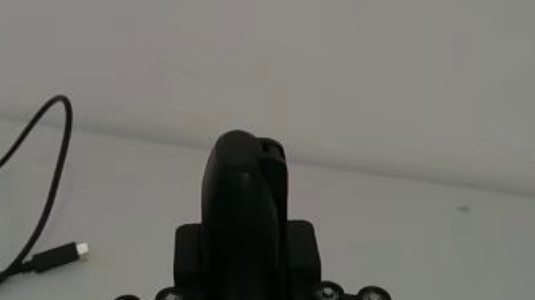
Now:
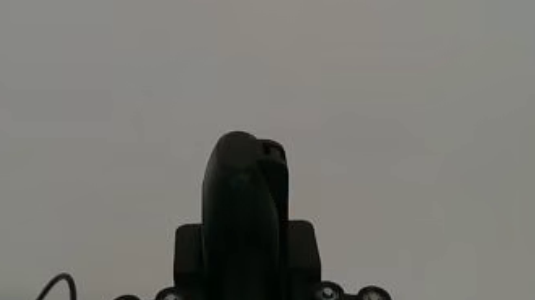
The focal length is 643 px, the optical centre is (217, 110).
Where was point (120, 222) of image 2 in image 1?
[122, 43]
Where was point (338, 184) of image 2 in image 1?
[346, 17]
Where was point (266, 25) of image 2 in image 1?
out of view
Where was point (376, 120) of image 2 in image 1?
out of view
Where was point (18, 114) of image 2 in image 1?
out of view
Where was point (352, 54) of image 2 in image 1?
out of view
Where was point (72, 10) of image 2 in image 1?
out of view
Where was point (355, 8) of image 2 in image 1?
out of view
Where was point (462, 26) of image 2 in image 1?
out of view
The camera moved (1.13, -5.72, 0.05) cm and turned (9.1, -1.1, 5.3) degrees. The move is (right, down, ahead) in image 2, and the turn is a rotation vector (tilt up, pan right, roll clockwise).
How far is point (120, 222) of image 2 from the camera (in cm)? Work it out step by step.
In image 1: (122, 43)
Lens distortion: small
Without the rotation = (122, 43) rotated by (-9.1, 1.1, -5.3) degrees = (134, 154)
Shift in y = 154 - 222 = -68 px
Pixels from centre = 154 - 110 = 44 px
Depth = (focal length * move down - pixels from centre * move ahead) / shift = (643 * (-5.72) - 44 * 0.05) / (-68) = (-3677.96 - 2.2) / (-68) = -3680.16 / (-68) = 54.1 cm
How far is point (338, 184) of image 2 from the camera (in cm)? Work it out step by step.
In image 1: (346, 17)
Lens distortion: small
Without the rotation = (346, 17) rotated by (-9.1, 1.1, -5.3) degrees = (353, 107)
Shift in y = 107 - 184 = -77 px
Pixels from centre = 107 - 110 = -3 px
Depth = (focal length * move down - pixels from centre * move ahead) / shift = (643 * (-5.72) - (-3) * 0.05) / (-77) = (-3677.96 - (-0.15)) / (-77) = -3677.81 / (-77) = 47.8 cm
